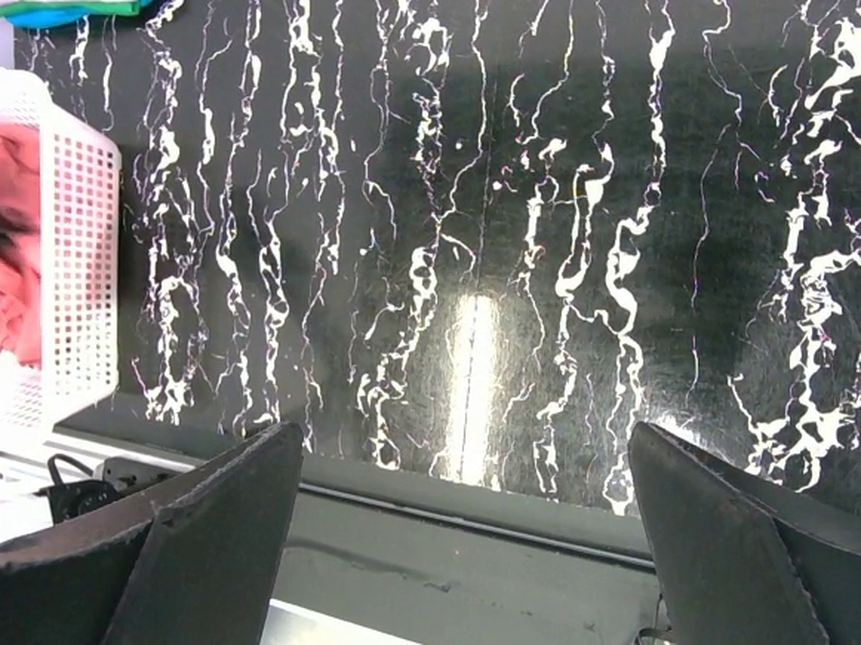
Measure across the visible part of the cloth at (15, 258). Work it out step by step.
Real size ≈ 24.6 cm
Opposite edges: (15, 125), (15, 355)
Apparent size = 355 - 125 = 230 px
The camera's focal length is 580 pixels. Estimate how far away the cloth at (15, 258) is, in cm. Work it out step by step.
Distance from the camera = focal length × real size / apparent size = 580 × 24.6 / 230 = 62.0 cm
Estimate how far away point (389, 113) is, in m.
0.506
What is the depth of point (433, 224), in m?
0.501
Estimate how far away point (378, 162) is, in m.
0.514
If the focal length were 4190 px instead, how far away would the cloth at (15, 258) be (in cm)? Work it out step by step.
Distance from the camera = focal length × real size / apparent size = 4190 × 24.6 / 230 = 448.1 cm
